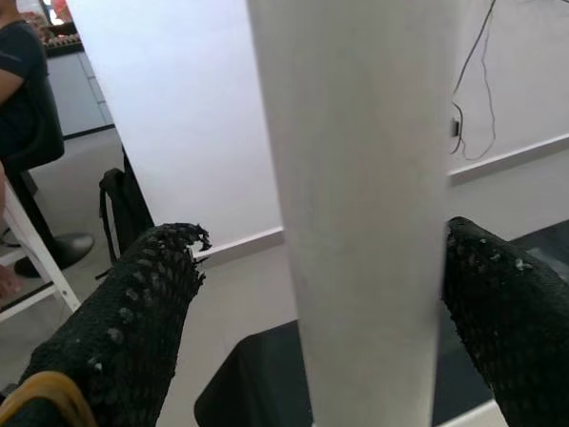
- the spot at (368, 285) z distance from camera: 7.5 cm.
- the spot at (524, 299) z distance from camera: 6.7 cm.
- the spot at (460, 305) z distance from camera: 8.2 cm.
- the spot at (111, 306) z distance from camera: 6.4 cm.
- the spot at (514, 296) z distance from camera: 6.9 cm.
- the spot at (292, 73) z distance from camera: 6.1 cm.
